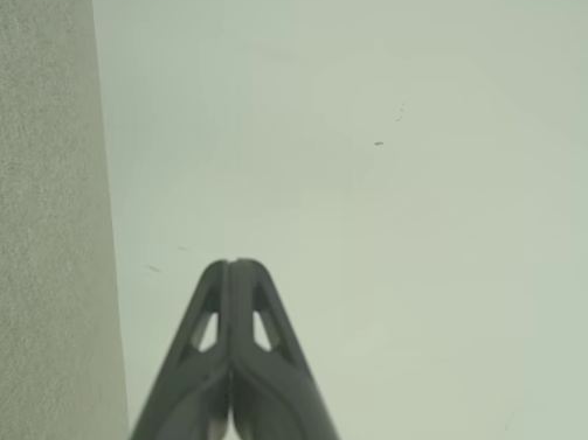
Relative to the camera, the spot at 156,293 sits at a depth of 0.685 meters.
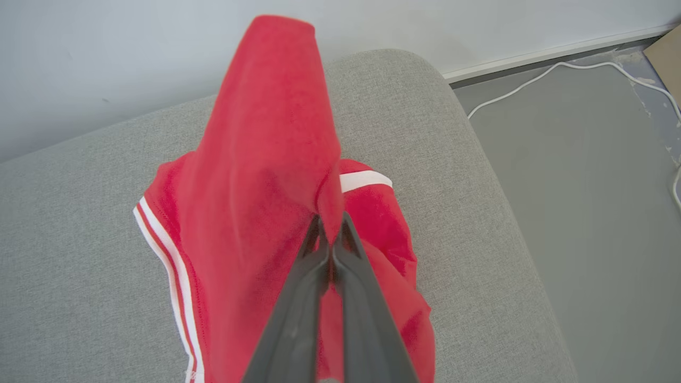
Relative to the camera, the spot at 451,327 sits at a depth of 0.233 meters.
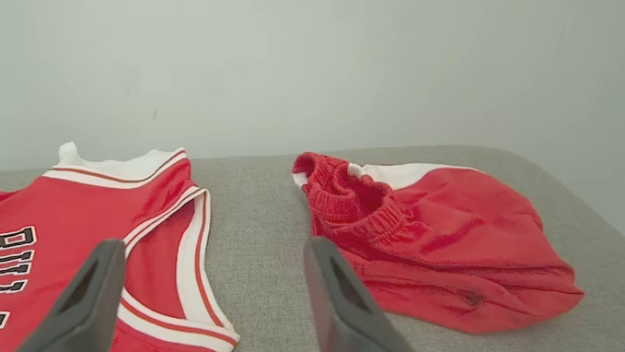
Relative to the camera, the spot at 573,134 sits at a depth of 0.716 meters.
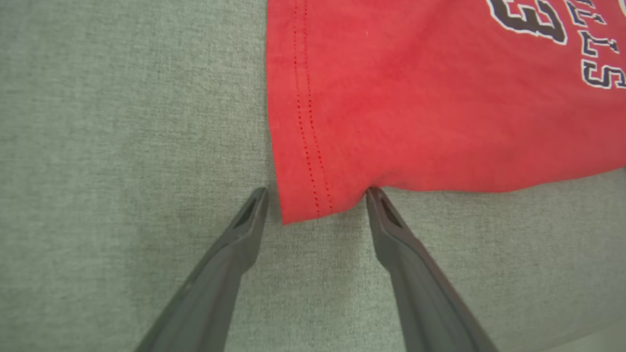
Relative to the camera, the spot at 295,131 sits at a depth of 0.100 meters.
